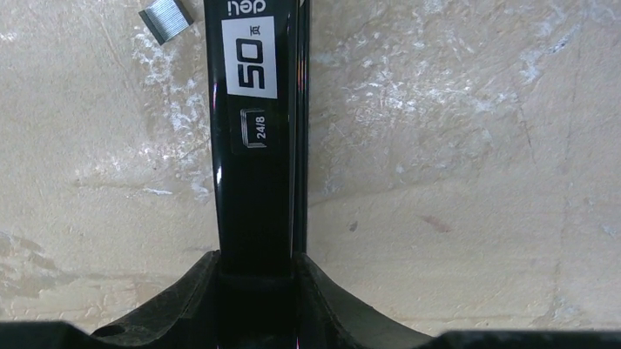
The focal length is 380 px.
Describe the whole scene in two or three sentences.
A black Deli stapler with a white label reading 50 lies on a scuffed, beige surface, with its far end at the top of the picture. A small strip of metallic staples sits near it at the upper left. The dark fingers of a gripper reach in from the bottom edge around the near end of the stapler.
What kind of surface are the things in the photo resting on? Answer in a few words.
A worn, scuffed beige surface
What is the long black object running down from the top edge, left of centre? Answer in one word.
Stapler
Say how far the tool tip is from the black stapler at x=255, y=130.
7 centimetres
